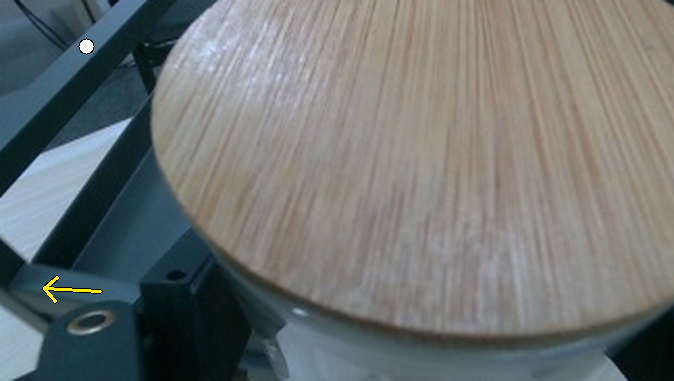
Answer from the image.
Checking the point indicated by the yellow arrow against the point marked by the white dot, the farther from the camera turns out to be the point marked by the white dot.
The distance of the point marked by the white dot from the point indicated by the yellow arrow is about 110 millimetres.
